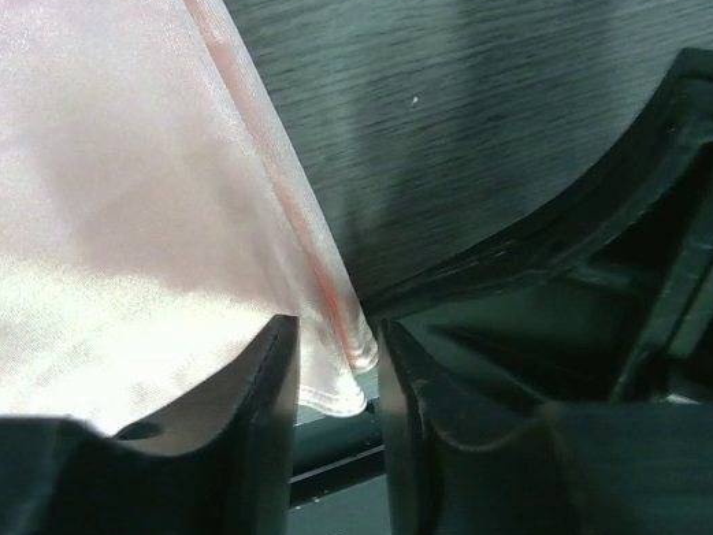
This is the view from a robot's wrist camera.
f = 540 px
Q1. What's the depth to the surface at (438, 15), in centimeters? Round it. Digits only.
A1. 15

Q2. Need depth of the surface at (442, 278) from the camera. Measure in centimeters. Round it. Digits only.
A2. 16

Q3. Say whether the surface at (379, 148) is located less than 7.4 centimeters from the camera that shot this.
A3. no

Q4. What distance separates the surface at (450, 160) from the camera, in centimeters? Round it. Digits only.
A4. 17

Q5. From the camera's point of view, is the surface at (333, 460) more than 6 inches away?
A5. yes

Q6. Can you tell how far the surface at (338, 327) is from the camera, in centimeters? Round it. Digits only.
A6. 18

